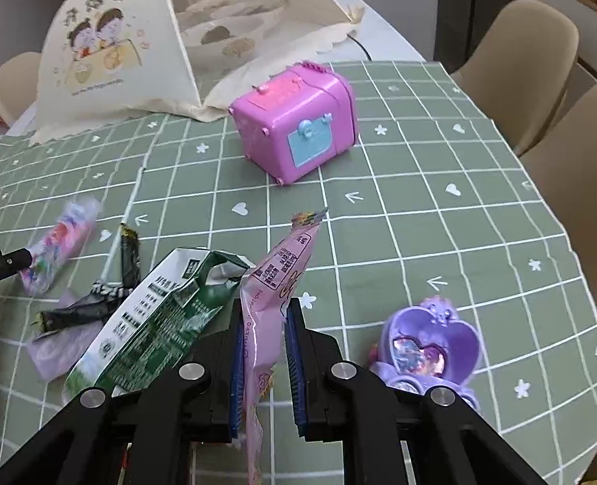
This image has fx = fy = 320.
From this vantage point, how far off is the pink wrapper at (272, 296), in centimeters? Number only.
12.4
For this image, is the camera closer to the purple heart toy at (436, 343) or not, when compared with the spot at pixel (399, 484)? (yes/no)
No
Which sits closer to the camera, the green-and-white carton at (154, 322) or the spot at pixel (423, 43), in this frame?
green-and-white carton at (154, 322)
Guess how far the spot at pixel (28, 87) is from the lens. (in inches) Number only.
29.5
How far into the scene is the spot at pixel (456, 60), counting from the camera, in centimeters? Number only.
141.3
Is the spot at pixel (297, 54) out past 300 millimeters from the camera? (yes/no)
Yes
